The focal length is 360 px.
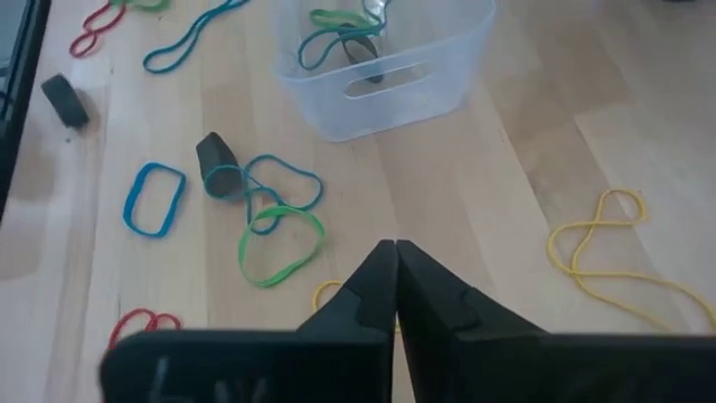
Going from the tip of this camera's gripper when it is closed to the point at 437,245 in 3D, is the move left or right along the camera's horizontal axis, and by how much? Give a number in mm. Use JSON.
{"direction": "right", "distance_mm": 44}

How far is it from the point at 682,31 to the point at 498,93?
0.477 feet

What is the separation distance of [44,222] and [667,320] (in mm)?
444

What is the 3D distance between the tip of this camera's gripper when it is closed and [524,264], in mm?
151

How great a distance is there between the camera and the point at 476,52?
0.22m

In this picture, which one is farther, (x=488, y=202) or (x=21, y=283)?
(x=21, y=283)

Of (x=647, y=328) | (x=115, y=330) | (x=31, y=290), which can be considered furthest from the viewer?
(x=31, y=290)

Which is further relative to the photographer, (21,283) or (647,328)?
(21,283)

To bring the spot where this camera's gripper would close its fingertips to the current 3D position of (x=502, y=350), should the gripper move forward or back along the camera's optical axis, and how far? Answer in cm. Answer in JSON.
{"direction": "back", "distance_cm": 6.5}

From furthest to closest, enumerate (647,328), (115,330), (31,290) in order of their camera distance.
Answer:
(31,290) → (115,330) → (647,328)

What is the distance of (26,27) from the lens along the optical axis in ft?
1.33

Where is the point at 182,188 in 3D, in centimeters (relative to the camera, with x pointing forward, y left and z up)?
(28.6, 13.6, 1.0)

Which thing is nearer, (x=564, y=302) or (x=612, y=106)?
(x=564, y=302)

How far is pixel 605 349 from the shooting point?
34 millimetres

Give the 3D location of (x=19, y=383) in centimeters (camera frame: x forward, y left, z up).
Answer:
(24.5, 22.8, -12.4)

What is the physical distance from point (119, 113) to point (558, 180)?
1.218 ft

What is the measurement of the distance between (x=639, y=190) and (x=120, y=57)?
1.512ft

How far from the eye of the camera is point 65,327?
256 millimetres

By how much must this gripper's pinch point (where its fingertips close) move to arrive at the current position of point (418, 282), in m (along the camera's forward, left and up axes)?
(-0.033, -0.003, 0.001)

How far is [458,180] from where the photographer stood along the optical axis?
25.3 centimetres

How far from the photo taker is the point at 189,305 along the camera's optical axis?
0.25 m

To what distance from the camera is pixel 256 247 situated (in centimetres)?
25.7

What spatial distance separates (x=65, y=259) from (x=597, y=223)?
38.3 centimetres

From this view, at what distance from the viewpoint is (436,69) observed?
0.737 ft

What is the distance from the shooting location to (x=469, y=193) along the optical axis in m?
0.25

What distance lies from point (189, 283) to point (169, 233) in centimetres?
4.5

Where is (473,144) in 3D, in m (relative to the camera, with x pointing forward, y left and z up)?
(0.262, -0.087, 0.041)
